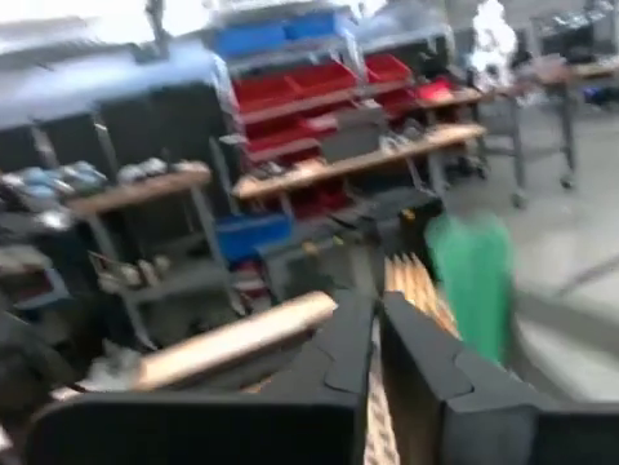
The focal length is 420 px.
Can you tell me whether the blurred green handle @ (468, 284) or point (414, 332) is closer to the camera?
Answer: point (414, 332)
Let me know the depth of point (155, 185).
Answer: 7.8 feet
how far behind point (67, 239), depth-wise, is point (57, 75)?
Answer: 5.2 feet
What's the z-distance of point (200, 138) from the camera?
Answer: 14.2 feet
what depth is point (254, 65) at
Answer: 12.9 feet
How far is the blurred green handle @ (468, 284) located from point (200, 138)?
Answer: 14.4 feet
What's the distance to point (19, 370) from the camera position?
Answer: 1.4 feet
